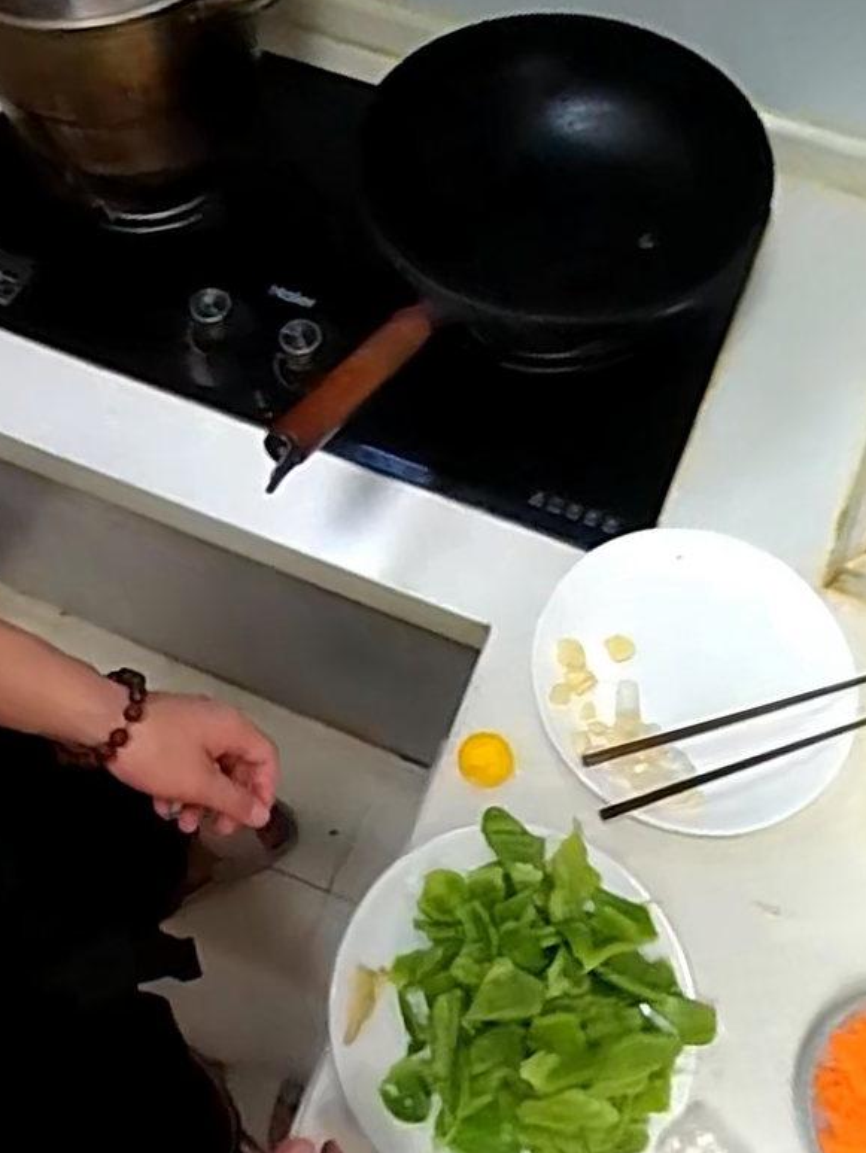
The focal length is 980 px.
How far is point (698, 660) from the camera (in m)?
0.753
